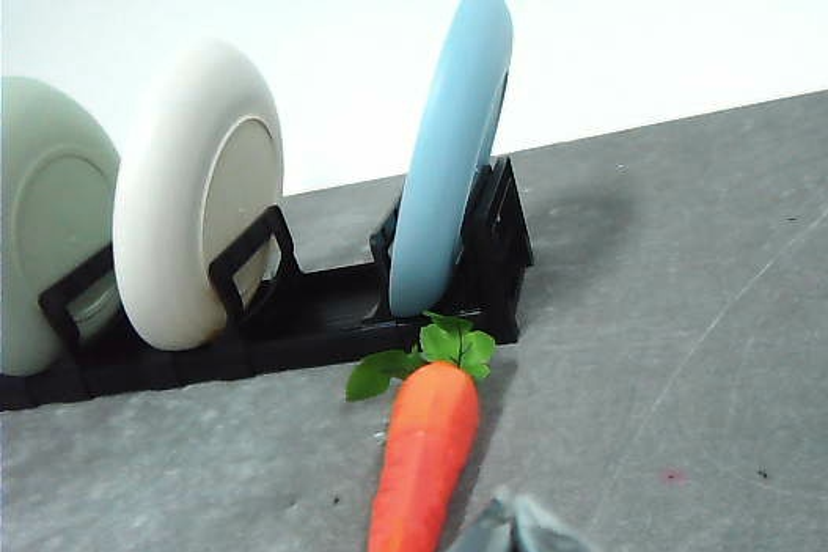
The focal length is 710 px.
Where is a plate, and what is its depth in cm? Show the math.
Location: (200, 173)
Opposite edges: (134, 327), (249, 62)
Size in the image = √((249 - 134)² + (327 - 62)²) = 289 px
Actual size ≈ 17.0 cm
Depth = focal length · actual size / size in the image = 710 · 17.0 / 289 = 41.8 cm
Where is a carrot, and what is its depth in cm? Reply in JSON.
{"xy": [434, 412], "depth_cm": 31.9}
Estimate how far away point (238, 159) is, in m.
0.43
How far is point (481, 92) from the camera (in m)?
0.35
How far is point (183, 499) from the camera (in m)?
0.36
